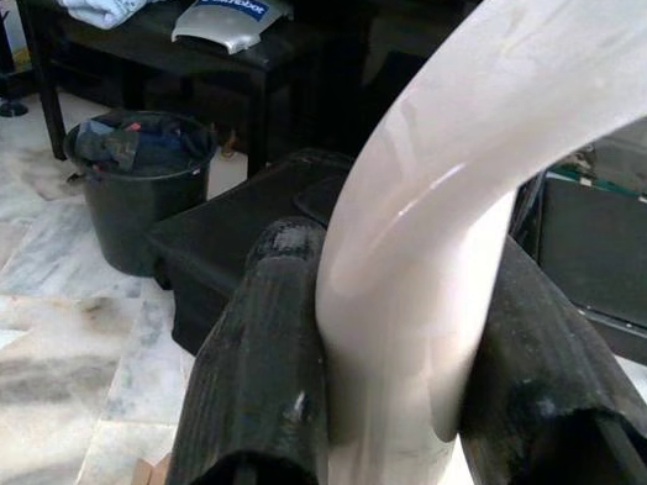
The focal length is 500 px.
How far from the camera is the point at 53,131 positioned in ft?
4.242

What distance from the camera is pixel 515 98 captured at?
0.067 metres

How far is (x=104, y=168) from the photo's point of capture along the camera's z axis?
89.8 cm

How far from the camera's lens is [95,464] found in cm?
74.4

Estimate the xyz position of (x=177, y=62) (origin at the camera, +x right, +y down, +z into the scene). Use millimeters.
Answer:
(-275, -341, 939)

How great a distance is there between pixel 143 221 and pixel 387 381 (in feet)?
3.066

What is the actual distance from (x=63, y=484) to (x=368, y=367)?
0.828 m

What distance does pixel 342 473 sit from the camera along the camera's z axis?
7.6 centimetres

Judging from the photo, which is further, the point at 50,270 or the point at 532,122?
the point at 50,270

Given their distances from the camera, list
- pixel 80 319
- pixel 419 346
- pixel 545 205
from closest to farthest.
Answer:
1. pixel 419 346
2. pixel 545 205
3. pixel 80 319

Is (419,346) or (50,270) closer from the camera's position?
(419,346)

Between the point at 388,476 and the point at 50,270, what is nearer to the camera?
the point at 388,476

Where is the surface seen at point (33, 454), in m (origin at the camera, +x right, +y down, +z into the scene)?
(-0.433, 0.318, 0.744)

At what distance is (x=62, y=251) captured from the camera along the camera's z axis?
41.83 inches

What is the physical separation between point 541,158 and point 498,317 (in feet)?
0.075

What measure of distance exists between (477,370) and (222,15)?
0.985m

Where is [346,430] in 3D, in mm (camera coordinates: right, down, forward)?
(3, 26, 70)

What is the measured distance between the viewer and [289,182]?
973 millimetres

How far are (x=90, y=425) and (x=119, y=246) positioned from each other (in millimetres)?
348

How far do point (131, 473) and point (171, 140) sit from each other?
1.941 ft

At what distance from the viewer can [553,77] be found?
0.063 meters

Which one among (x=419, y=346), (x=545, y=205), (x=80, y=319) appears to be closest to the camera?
(x=419, y=346)

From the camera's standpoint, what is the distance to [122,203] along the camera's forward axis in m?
0.902
